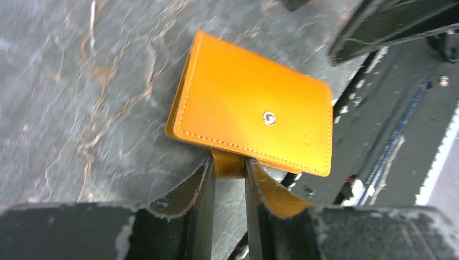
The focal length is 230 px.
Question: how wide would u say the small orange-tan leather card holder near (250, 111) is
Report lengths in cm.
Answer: ~10.6 cm.

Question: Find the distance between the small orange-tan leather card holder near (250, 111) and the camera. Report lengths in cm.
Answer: ~13.7 cm.

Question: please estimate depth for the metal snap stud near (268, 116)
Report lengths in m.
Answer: ~0.141 m.

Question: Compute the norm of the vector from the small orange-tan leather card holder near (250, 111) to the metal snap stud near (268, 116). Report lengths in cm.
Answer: ~1.2 cm.

